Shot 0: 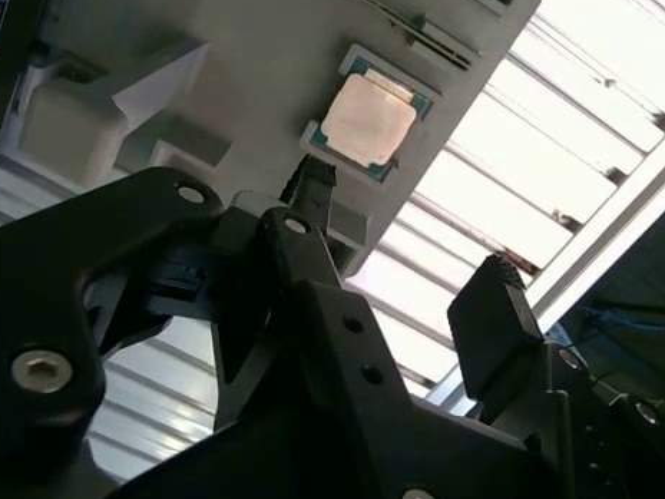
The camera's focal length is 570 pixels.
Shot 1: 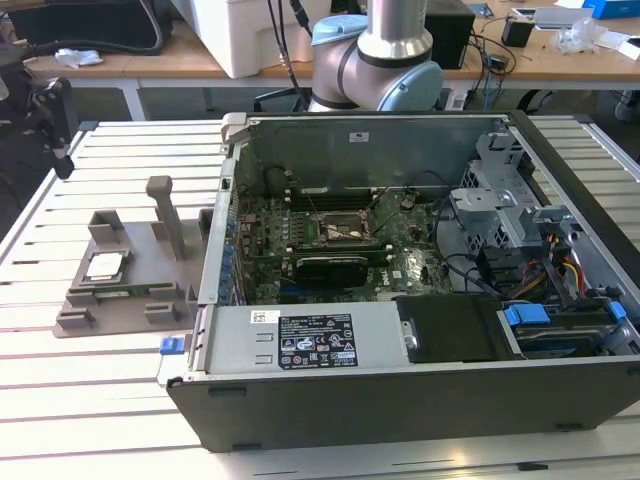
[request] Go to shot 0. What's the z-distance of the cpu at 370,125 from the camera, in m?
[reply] 0.313
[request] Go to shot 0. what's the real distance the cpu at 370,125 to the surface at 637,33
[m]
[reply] 0.154
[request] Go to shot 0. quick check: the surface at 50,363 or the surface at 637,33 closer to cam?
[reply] surface at 50,363
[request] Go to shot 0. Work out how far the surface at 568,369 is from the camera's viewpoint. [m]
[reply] 0.114
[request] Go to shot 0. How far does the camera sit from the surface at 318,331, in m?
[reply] 0.084
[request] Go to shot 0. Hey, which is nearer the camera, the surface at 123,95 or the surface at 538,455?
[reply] surface at 538,455
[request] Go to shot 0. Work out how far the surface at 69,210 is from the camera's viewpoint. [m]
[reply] 0.091
